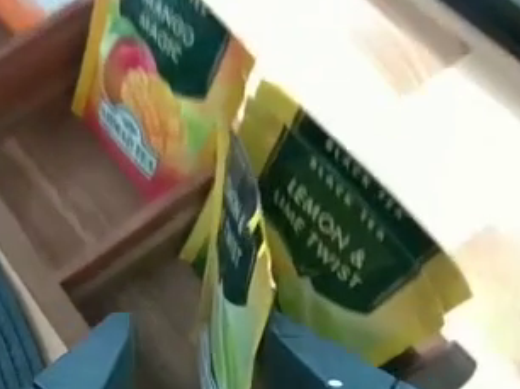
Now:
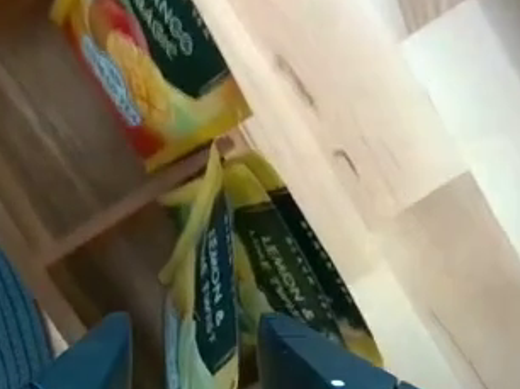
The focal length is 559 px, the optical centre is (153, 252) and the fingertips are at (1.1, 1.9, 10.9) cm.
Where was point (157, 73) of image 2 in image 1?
[166, 90]
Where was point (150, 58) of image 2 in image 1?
[159, 76]
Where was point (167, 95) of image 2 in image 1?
[178, 110]
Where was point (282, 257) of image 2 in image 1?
[314, 196]
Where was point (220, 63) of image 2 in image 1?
[220, 32]
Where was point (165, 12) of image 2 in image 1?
[167, 17]
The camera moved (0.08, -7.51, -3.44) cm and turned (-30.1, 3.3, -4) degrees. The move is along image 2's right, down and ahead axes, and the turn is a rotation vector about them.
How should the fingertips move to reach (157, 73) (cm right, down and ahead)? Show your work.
In image 1: (166, 90)
Lens distortion: small
Without the rotation = (166, 90) rotated by (30.1, -3.3, 4) degrees = (161, -331)
Disparity in y = -331 - 73 = -404 px
Pixels from centre = -331 - 252 = -583 px
Depth = (focal length * move down - pixels from centre * move ahead) / disparity = (559 * (-7.51) - (-583) * (-3.44)) / (-404) = (-4198.09 - 2005.52) / (-404) = -6203.61 / (-404) = 15.4 cm
Right of the camera = (x - centre x) * depth / focal length = (157 - 153) * 15.4 / 559 = 0.1 cm
Down from the camera = (y - centre y) * depth / focal length = (73 - 252) * 15.4 / 559 = -4.9 cm
Offset = (right, down, depth) - fingertips = (0.1, -4.9, 15.4) - (1.1, 1.9, 10.9) = (-1.0, -6.8, 4.5) cm
Is that point where the fingertips would close? no
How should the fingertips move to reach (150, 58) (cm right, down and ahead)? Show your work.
In image 1: (159, 76)
Lens distortion: small
Without the rotation = (159, 76) rotated by (30.1, -3.3, 4) degrees = (152, -360)
Disparity in y = -360 - 58 = -418 px
Pixels from centre = -360 - 252 = -612 px
Depth = (focal length * move down - pixels from centre * move ahead) / disparity = (559 * (-7.51) - (-612) * (-3.44)) / (-418) = (-4198.09 - 2105.28) / (-418) = -6303.37 / (-418) = 15.1 cm
Right of the camera = (x - centre x) * depth / focal length = (150 - 153) * 15.1 / 559 = -0.1 cm
Down from the camera = (y - centre y) * depth / focal length = (58 - 252) * 15.1 / 559 = -5.2 cm
Offset = (right, down, depth) - fingertips = (-0.1, -5.2, 15.1) - (1.1, 1.9, 10.9) = (-1.2, -7.1, 4.2) cm
Is that point where the fingertips would close? no
